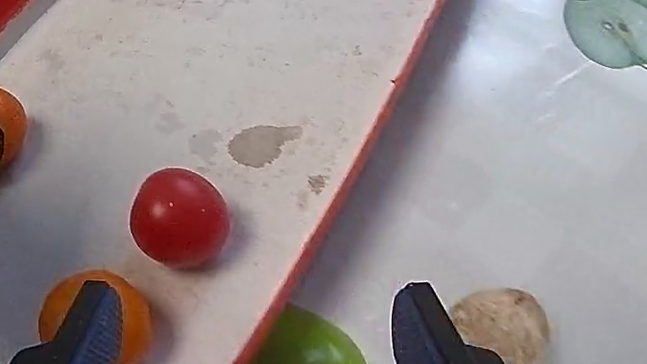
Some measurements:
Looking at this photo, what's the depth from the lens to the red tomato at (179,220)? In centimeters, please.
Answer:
Depth: 18 centimeters.
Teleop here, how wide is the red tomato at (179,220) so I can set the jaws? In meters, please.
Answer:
I'd put it at 0.03 meters.
